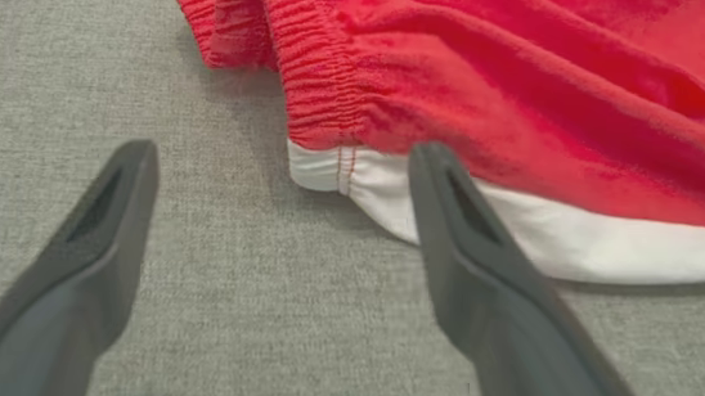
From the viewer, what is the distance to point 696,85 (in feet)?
0.711

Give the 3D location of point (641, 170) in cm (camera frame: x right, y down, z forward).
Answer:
(8.2, -0.9, 19.1)

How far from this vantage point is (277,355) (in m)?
0.157

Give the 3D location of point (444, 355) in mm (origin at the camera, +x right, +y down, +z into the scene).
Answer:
(22, 39, 166)

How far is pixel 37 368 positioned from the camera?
67mm

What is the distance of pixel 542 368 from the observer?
0.234 feet

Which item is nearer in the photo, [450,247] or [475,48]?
[450,247]

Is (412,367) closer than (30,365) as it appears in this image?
No

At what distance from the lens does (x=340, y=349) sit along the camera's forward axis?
16.1 centimetres

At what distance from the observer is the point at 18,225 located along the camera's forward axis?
0.528 ft

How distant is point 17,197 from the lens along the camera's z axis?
16.6 cm

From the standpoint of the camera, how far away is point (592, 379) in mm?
69

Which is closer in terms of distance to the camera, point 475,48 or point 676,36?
point 475,48

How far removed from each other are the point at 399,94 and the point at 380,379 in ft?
0.232

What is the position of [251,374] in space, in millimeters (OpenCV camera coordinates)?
(-24, 42, 153)

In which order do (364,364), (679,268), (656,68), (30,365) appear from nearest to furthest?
(30,365) < (364,364) < (679,268) < (656,68)

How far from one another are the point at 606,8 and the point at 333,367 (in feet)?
0.488

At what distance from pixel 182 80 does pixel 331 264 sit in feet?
0.273

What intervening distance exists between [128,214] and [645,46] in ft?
0.632

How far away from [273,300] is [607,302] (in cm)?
9.1

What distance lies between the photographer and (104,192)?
3.46 inches

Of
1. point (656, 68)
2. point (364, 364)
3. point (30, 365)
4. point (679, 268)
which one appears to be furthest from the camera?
point (656, 68)

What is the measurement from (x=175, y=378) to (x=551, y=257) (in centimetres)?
10.2
